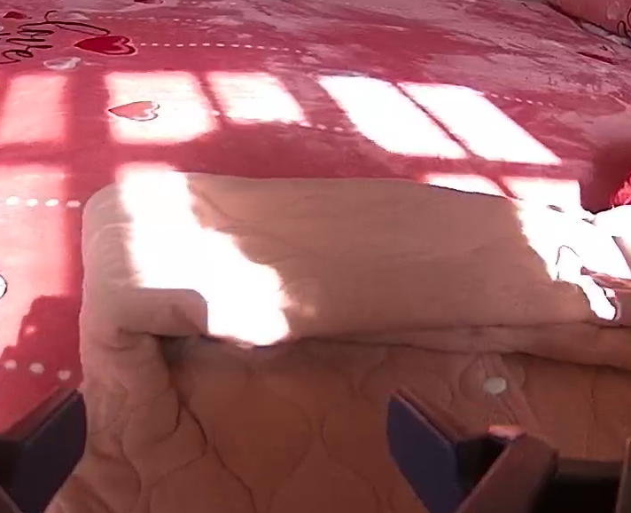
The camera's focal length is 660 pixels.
deeper of the spot at (x=351, y=1) and the spot at (x=208, y=297): the spot at (x=351, y=1)
farther target (the spot at (x=151, y=495), the spot at (x=468, y=179)): the spot at (x=468, y=179)
the spot at (x=112, y=406) depth estimate: 267 mm
sensor-to-spot at (x=362, y=288) distance: 319 mm
camera range to the spot at (x=142, y=209): 352 mm
distance the spot at (x=468, y=179) to the spot at (x=151, y=495): 391 mm
